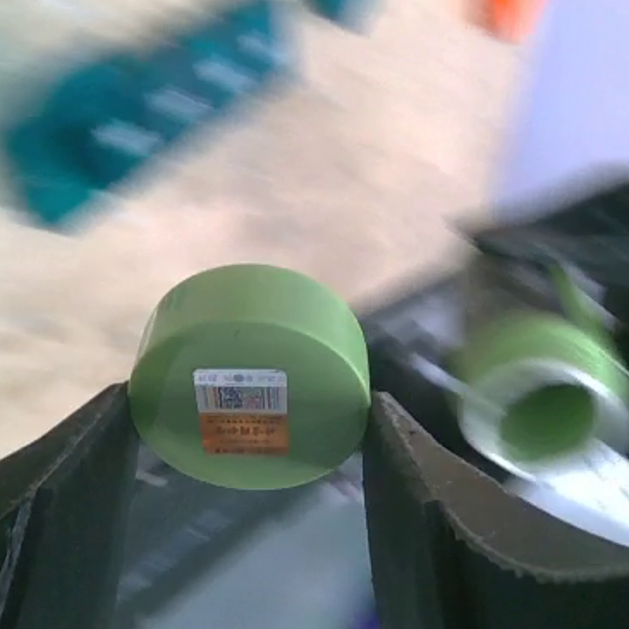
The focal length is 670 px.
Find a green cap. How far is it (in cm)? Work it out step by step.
Position in the image: (248, 360)
Opposite edges: (131, 377), (368, 377)
Size in pixels = 368 - 131 = 237 px
Real size ≈ 4.7 cm
Depth = focal length · real size / size in pixels = 670 · 4.7 / 237 = 13.3 cm
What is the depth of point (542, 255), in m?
0.24
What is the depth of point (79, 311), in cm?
28.6
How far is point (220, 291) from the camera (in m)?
0.13
